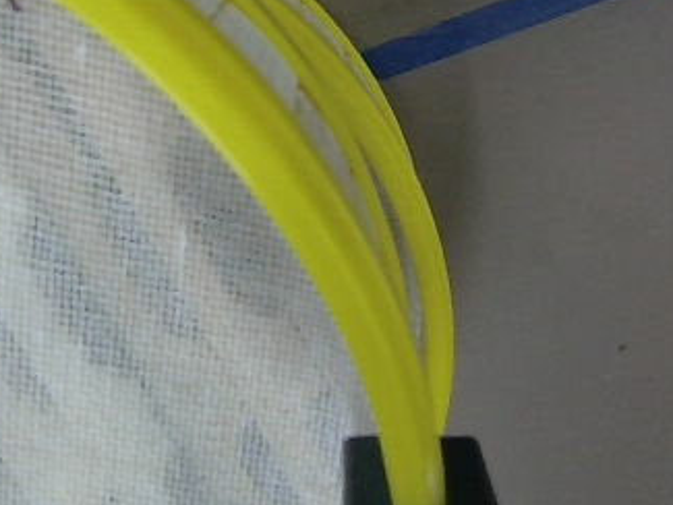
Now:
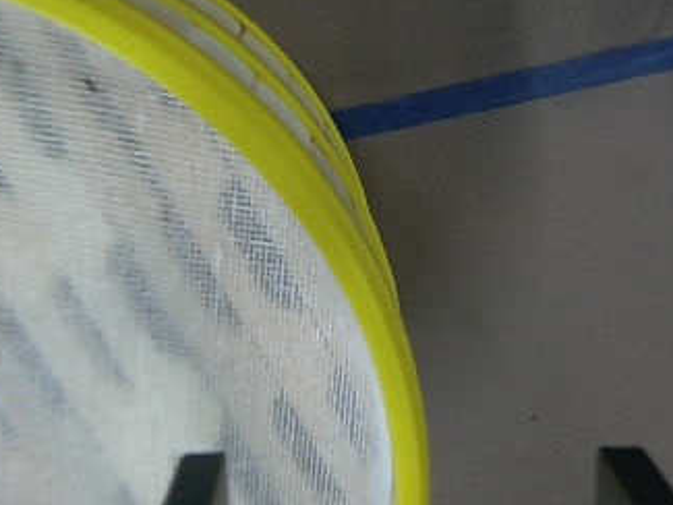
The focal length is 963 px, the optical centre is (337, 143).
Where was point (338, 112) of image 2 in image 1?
[369, 51]
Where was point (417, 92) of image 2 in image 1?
[452, 18]
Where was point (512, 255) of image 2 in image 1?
[577, 179]
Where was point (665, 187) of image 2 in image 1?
out of view
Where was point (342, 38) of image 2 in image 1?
out of view
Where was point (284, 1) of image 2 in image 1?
out of view
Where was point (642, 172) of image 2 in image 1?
out of view
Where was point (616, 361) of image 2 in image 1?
out of view
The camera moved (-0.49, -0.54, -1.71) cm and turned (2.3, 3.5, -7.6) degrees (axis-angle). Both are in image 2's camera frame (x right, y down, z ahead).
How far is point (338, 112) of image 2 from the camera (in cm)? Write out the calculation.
Match in image 1: (369, 51)
Lens distortion: small
Corrected for the turn = (369, 51) rotated by (-2.3, -3.5, 7.6) degrees = (320, 91)
Disparity in y = 91 − 112 = -21 px
Pixels from centre = 91 − 143 = -52 px
Depth = (focal length × move down − pixels from centre × move ahead) ÷ disparity = (963 × (-0.54) − (-52) × (-1.71)) ÷ (-21) = (-520.02 − 88.92) ÷ (-21) = -608.94 ÷ (-21) = 29.0 cm
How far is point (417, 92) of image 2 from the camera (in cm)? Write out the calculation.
Match in image 1: (452, 18)
Lens distortion: small
Corrected for the turn = (452, 18) rotated by (-2.3, -3.5, 7.6) degrees = (405, 70)
Disparity in y = 70 − 92 = -22 px
Pixels from centre = 70 − 143 = -73 px
Depth = (focal length × move down − pixels from centre × move ahead) ÷ disparity = (963 × (-0.54) − (-73) × (-1.71)) ÷ (-22) = (-520.02 − 124.83) ÷ (-22) = -644.85 ÷ (-22) = 29.3 cm
